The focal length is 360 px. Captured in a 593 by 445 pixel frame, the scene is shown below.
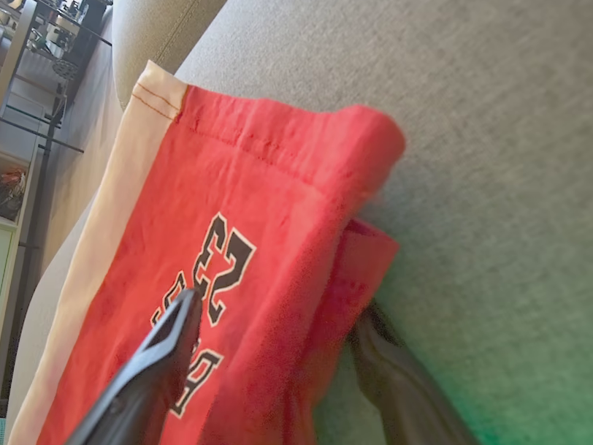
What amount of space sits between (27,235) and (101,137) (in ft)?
3.21

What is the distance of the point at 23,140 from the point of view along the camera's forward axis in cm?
223.5

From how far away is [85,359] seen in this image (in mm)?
166

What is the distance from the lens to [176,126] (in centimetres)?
16.6

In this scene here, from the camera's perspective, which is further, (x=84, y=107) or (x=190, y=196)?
(x=84, y=107)

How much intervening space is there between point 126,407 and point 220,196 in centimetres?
8.5

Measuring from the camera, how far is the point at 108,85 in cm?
194.2

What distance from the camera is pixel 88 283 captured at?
17.4cm

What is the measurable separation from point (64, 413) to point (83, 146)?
85.12 inches

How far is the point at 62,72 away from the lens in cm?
248.7

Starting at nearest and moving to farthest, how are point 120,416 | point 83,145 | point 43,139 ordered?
point 120,416 < point 83,145 < point 43,139

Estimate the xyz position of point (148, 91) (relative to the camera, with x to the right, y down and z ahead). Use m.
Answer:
(-0.069, -0.061, 0.170)

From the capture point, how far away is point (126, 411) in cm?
6.2

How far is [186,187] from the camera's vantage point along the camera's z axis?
152 mm

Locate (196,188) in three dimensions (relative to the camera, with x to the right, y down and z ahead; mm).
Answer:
(-41, -14, 147)

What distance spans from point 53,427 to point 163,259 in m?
0.12

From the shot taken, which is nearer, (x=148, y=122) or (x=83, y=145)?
(x=148, y=122)

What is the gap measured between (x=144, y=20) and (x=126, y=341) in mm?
432

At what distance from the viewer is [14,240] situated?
6.124 feet

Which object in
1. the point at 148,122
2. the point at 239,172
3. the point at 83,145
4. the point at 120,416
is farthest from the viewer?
the point at 83,145

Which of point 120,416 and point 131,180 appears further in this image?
point 131,180

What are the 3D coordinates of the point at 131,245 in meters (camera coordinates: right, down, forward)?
(-0.080, 0.011, 0.169)

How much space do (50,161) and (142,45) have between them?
2.64 metres
